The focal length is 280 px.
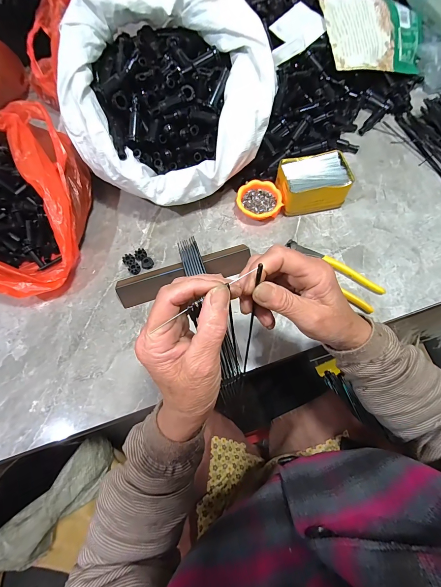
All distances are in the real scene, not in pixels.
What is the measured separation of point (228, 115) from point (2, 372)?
1.703ft

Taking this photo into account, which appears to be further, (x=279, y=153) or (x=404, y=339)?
(x=404, y=339)

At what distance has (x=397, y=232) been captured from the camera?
19.06 inches

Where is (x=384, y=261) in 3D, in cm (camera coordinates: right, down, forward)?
(27.2, -5.3, 46.2)

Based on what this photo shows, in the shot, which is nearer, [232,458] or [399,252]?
[399,252]

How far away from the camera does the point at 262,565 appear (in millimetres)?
226

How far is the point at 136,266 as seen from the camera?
0.464 m

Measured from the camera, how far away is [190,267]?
0.436 m

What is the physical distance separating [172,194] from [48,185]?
18.1 centimetres

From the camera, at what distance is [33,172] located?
412 mm

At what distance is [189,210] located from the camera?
0.516m

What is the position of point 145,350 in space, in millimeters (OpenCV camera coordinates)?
(-55, 42, 207)

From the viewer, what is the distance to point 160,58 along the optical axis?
476 mm

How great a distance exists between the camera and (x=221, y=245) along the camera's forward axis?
481 mm

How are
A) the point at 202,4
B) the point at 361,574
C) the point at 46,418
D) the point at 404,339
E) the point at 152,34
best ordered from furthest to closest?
1. the point at 404,339
2. the point at 152,34
3. the point at 202,4
4. the point at 46,418
5. the point at 361,574

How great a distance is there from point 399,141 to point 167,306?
0.634 meters

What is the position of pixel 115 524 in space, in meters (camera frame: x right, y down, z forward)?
(-0.099, 0.218, 0.263)

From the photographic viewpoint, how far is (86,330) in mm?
433

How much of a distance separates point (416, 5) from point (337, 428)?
2.947 ft

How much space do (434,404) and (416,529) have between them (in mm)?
141

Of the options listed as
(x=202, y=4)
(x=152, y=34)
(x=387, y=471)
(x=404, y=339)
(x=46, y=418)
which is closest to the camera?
(x=387, y=471)

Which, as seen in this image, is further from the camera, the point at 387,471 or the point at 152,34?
the point at 152,34
